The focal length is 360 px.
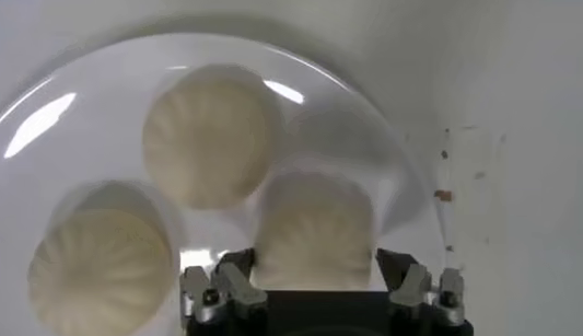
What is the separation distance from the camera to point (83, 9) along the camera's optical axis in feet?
0.785

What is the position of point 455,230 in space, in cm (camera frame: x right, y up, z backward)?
(12.0, -4.6, -25.7)

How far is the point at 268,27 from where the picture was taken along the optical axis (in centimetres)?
24.6

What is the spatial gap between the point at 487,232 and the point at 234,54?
0.219 meters

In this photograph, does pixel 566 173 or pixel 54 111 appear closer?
pixel 54 111

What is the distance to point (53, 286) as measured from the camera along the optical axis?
0.215m

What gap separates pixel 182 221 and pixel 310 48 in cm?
14.7

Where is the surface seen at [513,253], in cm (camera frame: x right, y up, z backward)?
(16.6, -6.4, -26.1)

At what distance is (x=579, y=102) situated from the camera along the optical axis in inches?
10.38

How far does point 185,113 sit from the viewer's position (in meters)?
0.222

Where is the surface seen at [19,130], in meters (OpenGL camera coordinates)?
(-0.172, 0.023, -0.229)

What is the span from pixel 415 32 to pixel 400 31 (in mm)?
11

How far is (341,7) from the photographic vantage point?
0.250 metres

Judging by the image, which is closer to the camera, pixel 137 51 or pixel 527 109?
pixel 137 51

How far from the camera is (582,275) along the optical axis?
0.875 feet

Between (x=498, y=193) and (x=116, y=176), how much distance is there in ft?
0.885

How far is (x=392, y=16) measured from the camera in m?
0.252

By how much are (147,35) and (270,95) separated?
0.093 meters

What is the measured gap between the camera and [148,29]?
241mm

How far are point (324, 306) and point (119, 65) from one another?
0.188 meters
